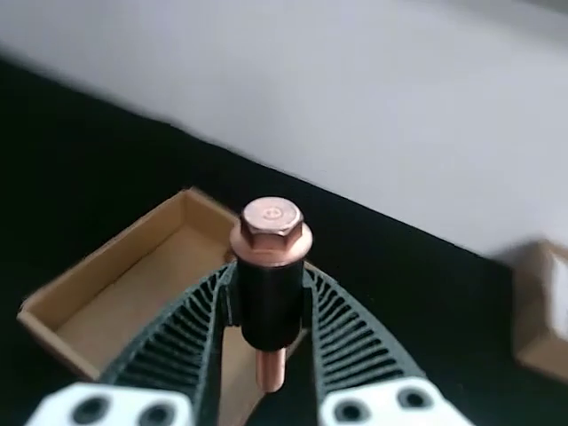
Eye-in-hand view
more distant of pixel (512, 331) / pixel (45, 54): pixel (45, 54)
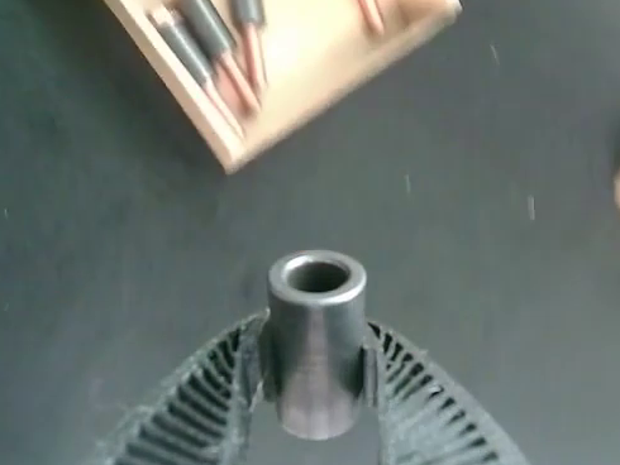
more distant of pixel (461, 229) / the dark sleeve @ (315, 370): pixel (461, 229)
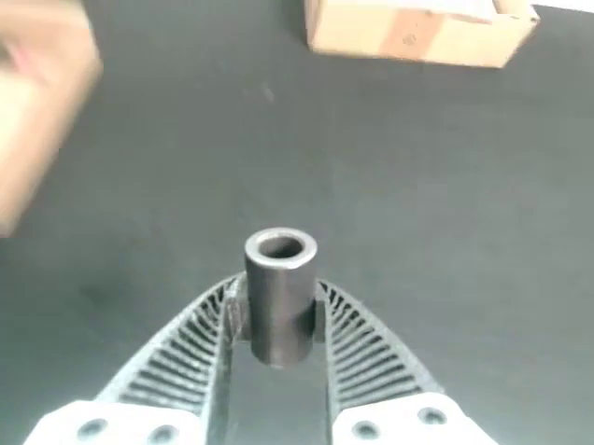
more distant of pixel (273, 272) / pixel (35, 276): pixel (35, 276)
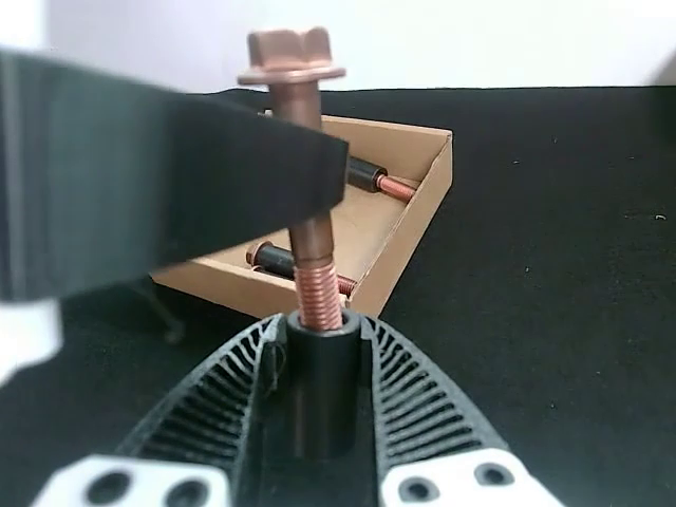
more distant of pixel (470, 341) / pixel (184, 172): pixel (470, 341)
